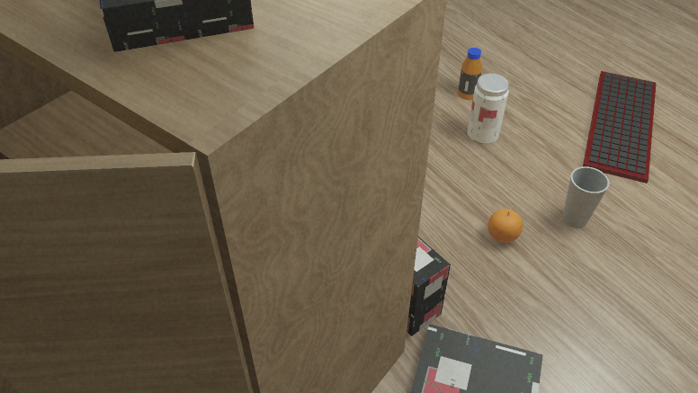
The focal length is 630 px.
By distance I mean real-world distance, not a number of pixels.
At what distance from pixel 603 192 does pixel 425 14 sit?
0.70 m

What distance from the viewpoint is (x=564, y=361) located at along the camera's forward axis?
0.99m

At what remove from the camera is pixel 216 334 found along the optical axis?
524 millimetres

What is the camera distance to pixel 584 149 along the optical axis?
134.2 centimetres

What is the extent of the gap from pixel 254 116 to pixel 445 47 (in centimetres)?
128.4

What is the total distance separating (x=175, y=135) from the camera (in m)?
0.41

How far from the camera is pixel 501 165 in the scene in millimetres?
1307

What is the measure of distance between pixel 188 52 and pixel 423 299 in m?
0.61

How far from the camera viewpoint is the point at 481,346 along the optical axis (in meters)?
0.99

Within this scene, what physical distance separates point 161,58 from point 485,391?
70.9 cm

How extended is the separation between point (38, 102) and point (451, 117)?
0.90 m

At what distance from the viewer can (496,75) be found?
128.9 cm

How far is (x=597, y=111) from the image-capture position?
4.634 feet

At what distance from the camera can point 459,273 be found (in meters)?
1.11

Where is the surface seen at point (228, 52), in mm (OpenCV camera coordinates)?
(-90, -108, 471)

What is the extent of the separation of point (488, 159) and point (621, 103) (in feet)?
1.22

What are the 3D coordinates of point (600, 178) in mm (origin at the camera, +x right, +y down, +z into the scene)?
(464, -33, 1144)

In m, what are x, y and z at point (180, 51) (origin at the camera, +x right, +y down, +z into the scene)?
(-0.126, -0.109, 0.472)
